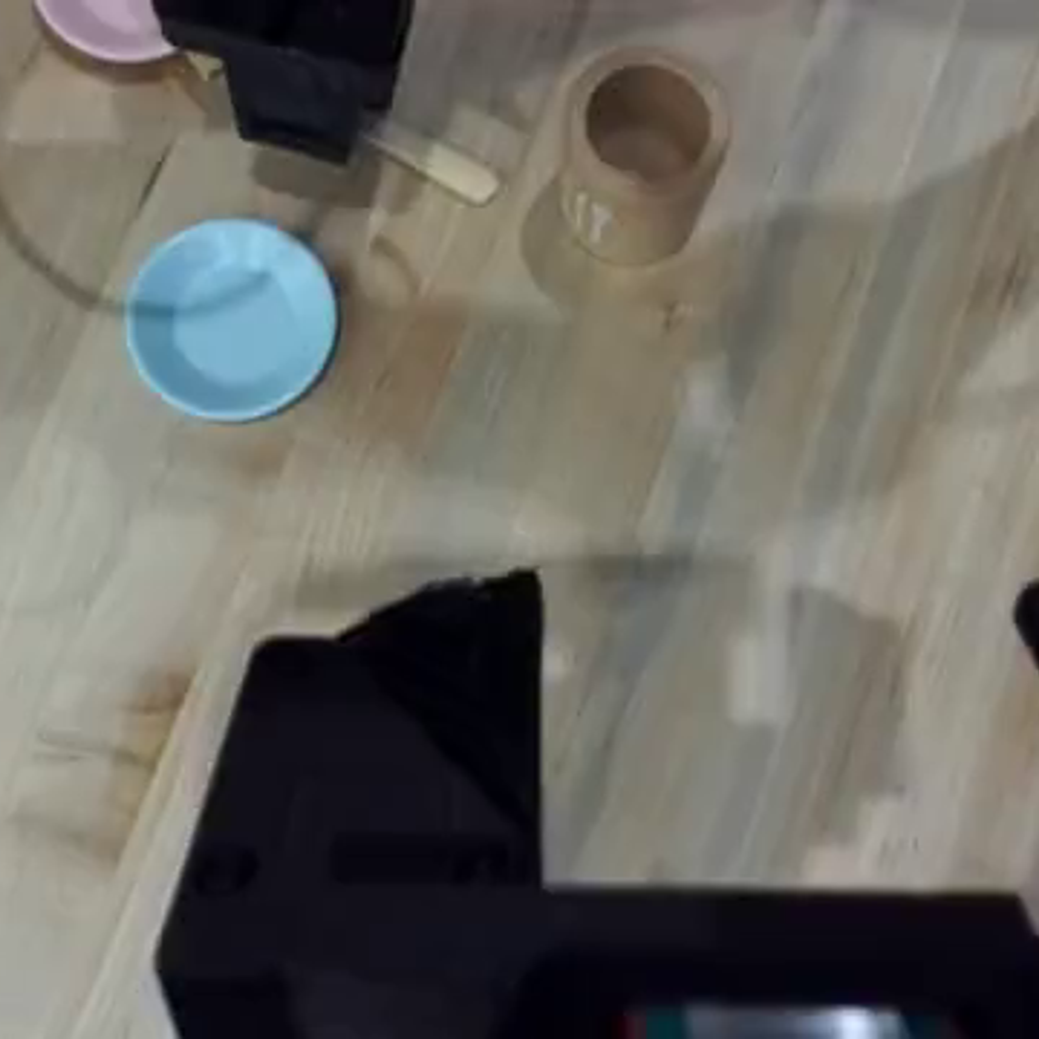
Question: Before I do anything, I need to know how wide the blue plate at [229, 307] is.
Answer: Around 7.8 centimeters across.

